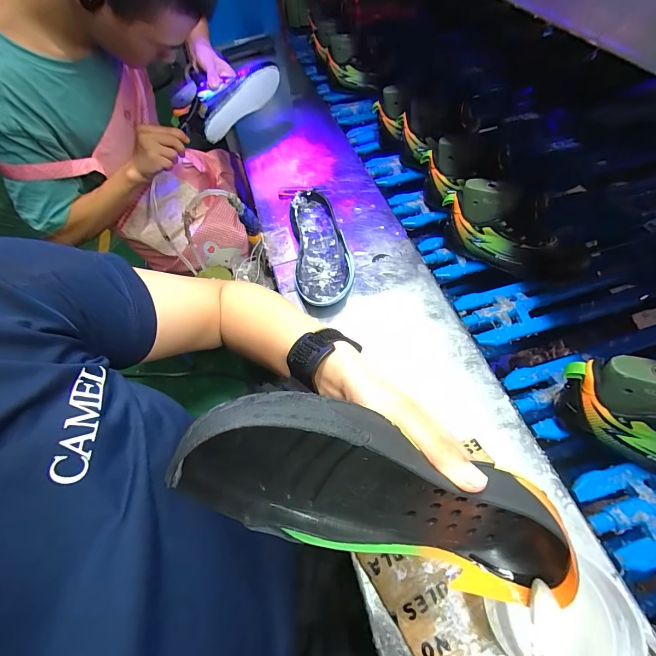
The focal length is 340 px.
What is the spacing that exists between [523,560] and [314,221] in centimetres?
53.0

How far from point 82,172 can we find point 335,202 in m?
0.47

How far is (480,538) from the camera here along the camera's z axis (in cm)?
23.3

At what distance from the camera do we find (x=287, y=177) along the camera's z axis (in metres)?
0.71

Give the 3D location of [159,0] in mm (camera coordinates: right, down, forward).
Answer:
(-228, -445, 466)

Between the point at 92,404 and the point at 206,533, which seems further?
the point at 206,533

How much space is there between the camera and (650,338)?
50.8 centimetres

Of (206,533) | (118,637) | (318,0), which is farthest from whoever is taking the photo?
(318,0)

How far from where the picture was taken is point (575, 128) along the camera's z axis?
0.85 m

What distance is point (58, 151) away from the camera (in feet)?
1.96

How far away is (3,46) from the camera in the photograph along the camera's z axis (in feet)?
1.64

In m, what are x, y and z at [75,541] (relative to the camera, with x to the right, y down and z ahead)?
(-0.116, 0.098, 0.158)

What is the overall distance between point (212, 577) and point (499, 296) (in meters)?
0.53

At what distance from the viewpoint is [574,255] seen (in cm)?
54.5

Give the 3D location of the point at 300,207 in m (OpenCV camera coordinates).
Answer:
(-0.049, -0.215, 0.612)

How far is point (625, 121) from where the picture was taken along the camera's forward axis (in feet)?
2.62

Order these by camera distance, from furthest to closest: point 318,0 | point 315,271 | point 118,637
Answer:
point 318,0 > point 315,271 > point 118,637

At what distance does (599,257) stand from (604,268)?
0.02 m

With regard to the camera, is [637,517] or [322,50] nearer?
[637,517]

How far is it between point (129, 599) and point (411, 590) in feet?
0.86

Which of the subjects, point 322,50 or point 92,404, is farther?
point 322,50

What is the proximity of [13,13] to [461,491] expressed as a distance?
2.794 feet

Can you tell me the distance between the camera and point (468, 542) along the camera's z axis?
0.23 m
